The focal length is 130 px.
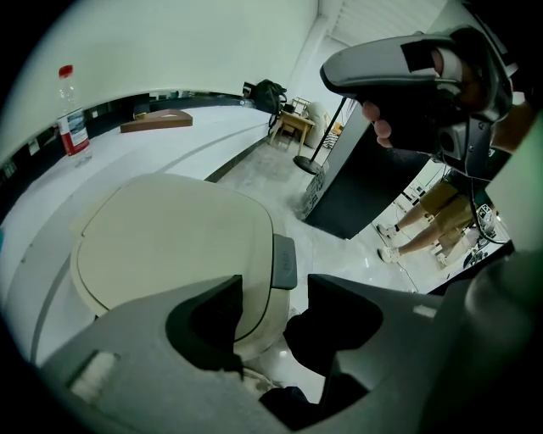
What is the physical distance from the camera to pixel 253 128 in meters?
0.96

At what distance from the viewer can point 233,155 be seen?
86.9 centimetres

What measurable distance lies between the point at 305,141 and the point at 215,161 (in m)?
2.02

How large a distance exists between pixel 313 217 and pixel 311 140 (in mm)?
1914

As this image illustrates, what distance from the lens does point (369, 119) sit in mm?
84

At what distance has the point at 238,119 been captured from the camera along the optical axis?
0.66m

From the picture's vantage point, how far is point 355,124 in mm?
517

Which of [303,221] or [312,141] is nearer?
[303,221]

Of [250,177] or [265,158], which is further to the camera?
[265,158]

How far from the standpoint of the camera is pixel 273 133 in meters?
1.51

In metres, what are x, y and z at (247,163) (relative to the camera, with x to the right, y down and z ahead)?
(-0.229, -0.464, 1.088)

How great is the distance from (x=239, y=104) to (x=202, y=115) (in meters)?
0.78

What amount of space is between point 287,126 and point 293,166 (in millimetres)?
1518

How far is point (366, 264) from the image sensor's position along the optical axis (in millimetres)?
734

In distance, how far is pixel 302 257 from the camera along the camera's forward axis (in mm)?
643

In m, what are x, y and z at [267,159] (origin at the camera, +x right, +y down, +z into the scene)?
(-0.054, -0.570, 1.257)

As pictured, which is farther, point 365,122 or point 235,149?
point 235,149

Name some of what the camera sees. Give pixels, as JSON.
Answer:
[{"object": "trash bin lid", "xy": [170, 241]}]
